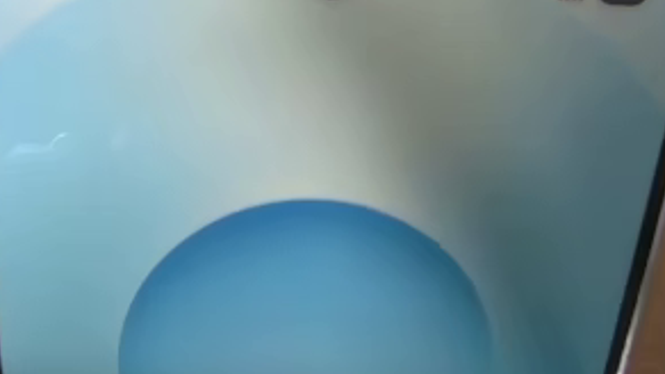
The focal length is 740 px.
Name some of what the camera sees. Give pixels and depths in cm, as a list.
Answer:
- phone [317, 258]: 7.4 cm

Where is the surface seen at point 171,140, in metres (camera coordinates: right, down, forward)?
(-0.015, -0.004, 0.069)

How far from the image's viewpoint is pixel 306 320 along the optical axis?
7.5 centimetres

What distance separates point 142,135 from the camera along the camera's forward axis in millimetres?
69

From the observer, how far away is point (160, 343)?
0.075 metres

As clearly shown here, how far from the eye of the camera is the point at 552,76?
0.071 metres

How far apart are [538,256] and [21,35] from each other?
0.176 feet

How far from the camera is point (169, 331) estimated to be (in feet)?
0.244

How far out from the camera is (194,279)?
0.240ft

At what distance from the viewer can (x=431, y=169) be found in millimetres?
72

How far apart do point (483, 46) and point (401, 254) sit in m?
0.021

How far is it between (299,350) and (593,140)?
1.41 inches

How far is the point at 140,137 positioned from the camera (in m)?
0.069

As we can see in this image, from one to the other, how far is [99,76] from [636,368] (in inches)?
5.20

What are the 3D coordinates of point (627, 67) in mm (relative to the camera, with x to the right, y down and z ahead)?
(27, -11, 71)
